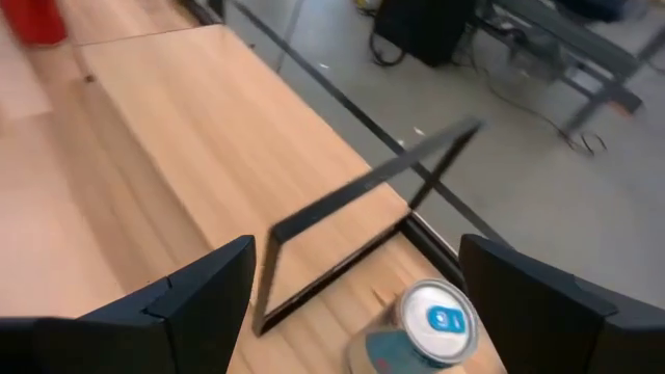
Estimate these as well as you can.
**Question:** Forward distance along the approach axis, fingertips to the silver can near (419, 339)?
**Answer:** 0.058 m

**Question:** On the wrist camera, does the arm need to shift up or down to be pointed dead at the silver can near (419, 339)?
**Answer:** Down

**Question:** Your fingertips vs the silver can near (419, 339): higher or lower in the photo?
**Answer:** Higher

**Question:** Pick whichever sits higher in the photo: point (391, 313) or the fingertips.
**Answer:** The fingertips

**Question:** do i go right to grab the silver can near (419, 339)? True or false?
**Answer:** True

